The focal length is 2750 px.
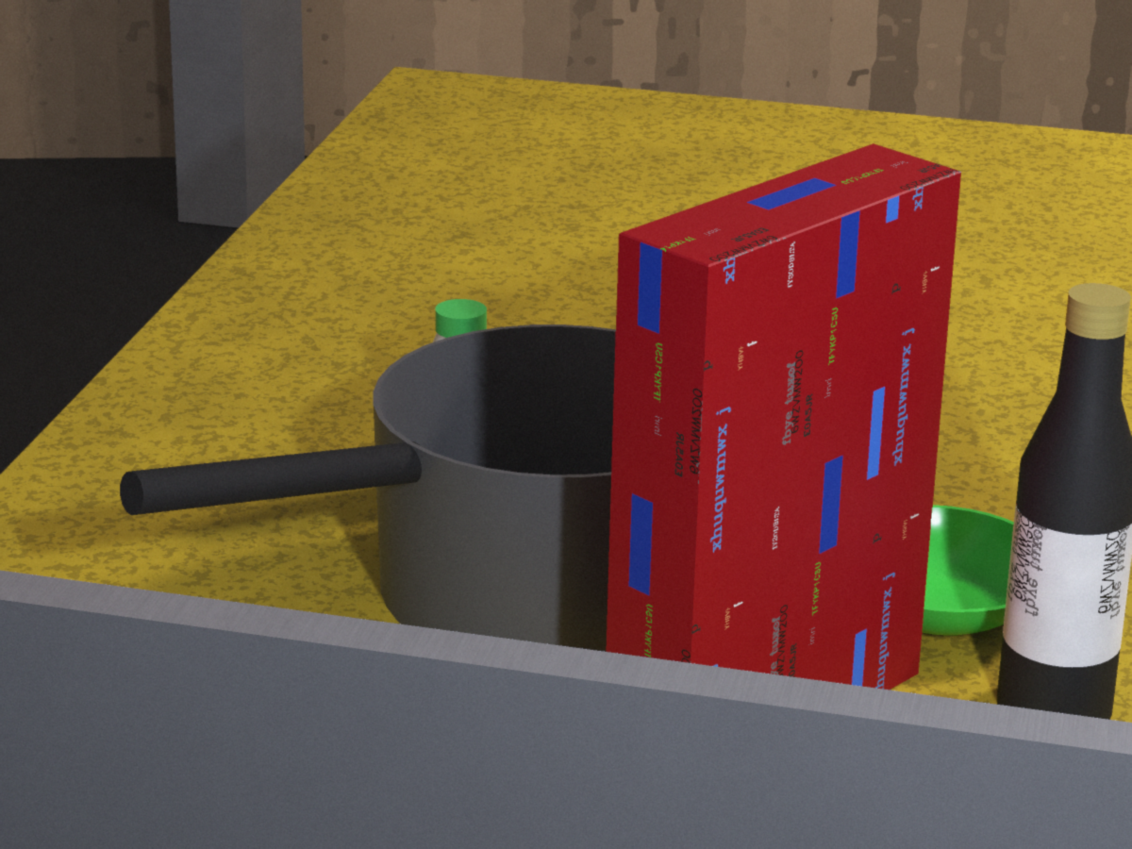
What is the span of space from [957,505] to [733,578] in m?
0.37

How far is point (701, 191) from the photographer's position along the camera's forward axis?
2123mm

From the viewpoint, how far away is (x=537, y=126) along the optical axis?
2255 millimetres

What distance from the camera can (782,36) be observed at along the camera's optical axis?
4.50 meters

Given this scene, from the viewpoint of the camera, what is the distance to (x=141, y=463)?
1673mm

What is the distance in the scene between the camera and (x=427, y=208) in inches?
81.80

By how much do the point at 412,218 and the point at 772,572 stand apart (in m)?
0.79

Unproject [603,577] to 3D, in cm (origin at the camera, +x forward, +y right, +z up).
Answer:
(143.7, 1.9, -8.0)

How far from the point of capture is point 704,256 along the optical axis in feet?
4.04

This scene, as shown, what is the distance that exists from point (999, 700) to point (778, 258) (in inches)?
12.10

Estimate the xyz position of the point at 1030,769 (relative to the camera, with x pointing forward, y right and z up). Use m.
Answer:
(0.893, 0.151, -0.112)

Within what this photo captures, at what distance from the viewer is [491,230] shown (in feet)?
6.69

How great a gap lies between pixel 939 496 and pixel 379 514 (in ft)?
1.18

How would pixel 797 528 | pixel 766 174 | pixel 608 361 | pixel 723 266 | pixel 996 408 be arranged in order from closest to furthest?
pixel 723 266 → pixel 797 528 → pixel 608 361 → pixel 996 408 → pixel 766 174

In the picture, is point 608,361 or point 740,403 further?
point 608,361

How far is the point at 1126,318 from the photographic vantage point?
1.33m

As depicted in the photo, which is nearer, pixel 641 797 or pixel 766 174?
pixel 641 797
